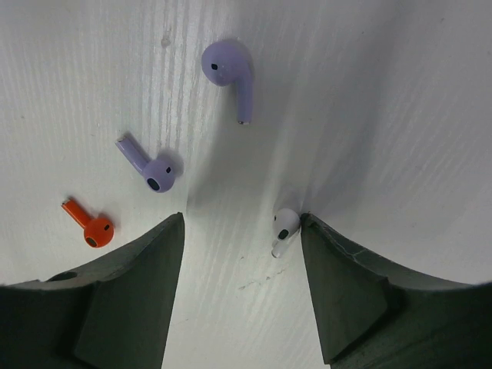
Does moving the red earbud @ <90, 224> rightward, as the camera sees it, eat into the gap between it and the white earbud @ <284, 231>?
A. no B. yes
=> B
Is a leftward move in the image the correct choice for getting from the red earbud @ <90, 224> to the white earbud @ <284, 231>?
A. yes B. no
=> B
